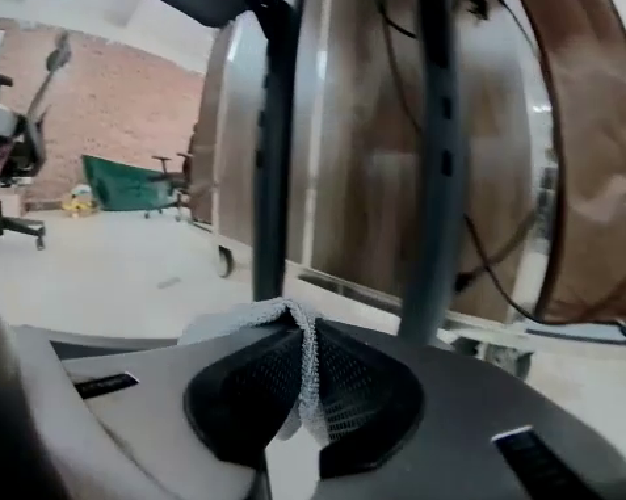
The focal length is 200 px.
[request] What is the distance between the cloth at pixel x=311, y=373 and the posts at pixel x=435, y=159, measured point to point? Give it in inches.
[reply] ~7.5 inches
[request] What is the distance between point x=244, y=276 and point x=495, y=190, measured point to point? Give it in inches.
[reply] ~29.7 inches
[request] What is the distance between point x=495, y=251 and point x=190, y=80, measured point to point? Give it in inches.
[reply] ~185.9 inches
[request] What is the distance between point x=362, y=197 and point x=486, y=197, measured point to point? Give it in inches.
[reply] ~7.1 inches
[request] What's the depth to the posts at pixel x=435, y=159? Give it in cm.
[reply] ~14.9 centimetres
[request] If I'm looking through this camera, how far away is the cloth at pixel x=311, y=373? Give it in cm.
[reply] ~10.8 centimetres
